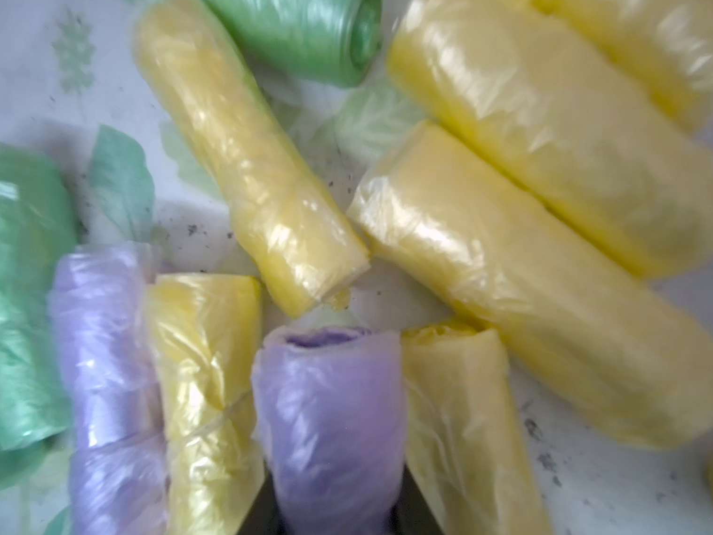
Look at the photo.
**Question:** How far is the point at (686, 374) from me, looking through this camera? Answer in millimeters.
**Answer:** 85 mm.

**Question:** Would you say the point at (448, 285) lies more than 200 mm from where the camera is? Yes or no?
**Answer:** No.

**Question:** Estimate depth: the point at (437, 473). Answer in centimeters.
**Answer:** 9.0 cm.

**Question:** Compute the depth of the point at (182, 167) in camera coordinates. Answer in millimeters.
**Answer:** 131 mm.

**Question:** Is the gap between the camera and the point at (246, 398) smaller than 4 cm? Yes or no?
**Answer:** No.

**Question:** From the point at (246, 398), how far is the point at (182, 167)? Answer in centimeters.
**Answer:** 9.3 cm.

